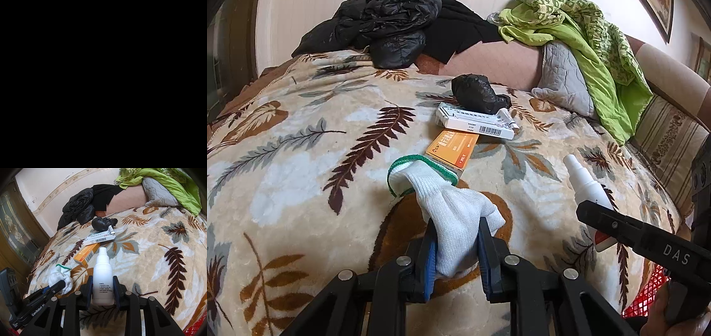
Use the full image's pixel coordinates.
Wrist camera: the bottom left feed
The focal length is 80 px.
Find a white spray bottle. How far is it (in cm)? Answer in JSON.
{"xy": [102, 277], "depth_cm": 10.2}
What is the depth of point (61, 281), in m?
0.16
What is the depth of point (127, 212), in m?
0.45
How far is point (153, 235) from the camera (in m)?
0.22
